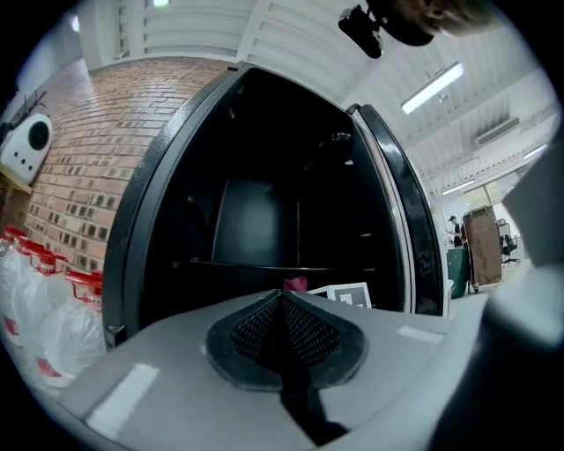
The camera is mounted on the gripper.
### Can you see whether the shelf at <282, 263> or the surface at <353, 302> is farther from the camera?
the shelf at <282, 263>

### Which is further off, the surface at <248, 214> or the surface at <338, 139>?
the surface at <248, 214>

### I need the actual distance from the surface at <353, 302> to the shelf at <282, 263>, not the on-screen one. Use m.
roughly 0.296 m

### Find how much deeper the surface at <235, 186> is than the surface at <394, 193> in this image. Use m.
roughly 0.216 m

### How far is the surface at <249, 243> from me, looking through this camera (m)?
roughly 0.410 m

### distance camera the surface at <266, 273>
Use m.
roughly 0.401 m

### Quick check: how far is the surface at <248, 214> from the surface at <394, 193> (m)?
roughly 0.400 m

